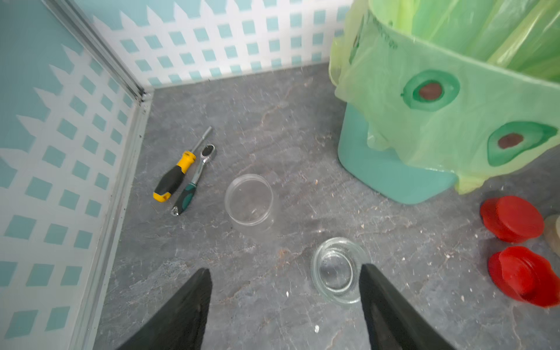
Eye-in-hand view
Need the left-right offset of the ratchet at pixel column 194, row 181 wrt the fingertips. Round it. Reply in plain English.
For the ratchet at pixel column 194, row 181: 18 cm to the left.
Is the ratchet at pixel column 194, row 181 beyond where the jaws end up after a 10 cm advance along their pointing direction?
Yep
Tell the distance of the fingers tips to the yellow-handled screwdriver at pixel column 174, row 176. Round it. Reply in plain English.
Around 36 cm to the yellow-handled screwdriver at pixel column 174, row 176.
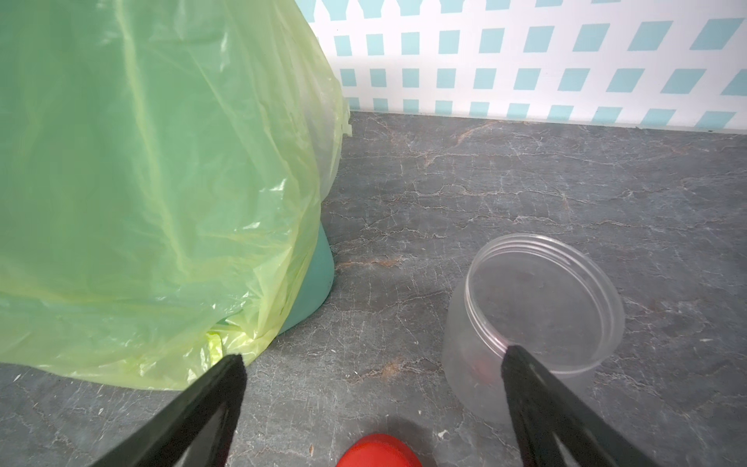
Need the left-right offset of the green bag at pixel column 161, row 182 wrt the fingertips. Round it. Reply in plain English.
For the green bag at pixel column 161, row 182: 8 cm to the left.
